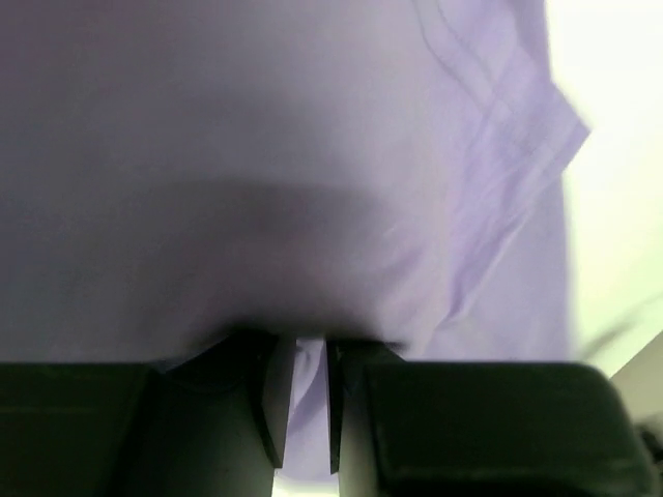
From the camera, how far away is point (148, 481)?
38 mm

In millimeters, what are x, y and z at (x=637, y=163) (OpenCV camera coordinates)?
(165, -47, 211)

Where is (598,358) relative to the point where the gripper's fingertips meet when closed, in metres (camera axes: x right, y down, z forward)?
(0.319, 0.105, 0.310)

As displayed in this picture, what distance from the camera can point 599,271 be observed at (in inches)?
11.16

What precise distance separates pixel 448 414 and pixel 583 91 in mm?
170

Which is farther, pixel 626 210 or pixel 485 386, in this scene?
pixel 626 210

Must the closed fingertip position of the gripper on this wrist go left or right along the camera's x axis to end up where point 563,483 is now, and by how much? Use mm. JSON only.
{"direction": "right", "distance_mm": 23}

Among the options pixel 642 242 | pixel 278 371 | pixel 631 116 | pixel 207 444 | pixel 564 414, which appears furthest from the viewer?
pixel 642 242

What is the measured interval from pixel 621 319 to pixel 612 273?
0.445 feet

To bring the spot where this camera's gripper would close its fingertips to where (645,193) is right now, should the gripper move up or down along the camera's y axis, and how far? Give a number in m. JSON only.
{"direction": "up", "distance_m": 0.052}

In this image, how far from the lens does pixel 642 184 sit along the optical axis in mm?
230

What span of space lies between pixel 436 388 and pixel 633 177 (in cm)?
25.1

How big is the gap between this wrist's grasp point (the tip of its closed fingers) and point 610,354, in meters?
0.495

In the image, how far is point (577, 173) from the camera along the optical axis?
0.190 metres

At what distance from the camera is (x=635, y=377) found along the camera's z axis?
0.604 m

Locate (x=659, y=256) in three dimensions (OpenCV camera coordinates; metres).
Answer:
(0.274, 0.003, 0.328)

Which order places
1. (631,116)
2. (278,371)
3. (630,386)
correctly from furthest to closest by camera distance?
(630,386), (631,116), (278,371)

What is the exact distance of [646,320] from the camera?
458 mm

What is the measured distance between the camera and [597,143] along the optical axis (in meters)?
0.182

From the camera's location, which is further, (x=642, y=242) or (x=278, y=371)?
(x=642, y=242)

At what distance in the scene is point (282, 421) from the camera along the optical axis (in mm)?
113

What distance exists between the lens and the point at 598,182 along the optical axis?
20.5 cm

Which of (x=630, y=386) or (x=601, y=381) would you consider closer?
(x=601, y=381)

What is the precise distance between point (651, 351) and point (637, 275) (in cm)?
34.5

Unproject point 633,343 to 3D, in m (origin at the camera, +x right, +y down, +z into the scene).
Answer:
(0.390, 0.114, 0.506)

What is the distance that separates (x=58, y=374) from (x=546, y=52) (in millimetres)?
159
